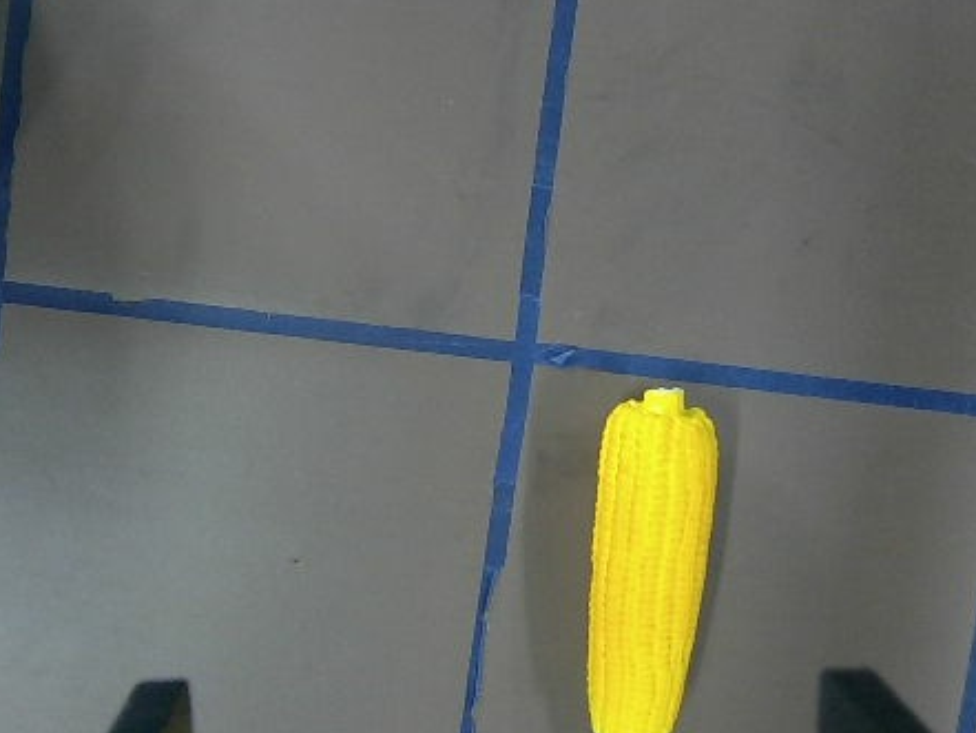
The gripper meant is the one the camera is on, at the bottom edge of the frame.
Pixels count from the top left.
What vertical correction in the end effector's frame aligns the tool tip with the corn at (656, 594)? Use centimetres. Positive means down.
8.3
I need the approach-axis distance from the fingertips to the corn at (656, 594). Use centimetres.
27.0
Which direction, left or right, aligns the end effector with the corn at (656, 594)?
right
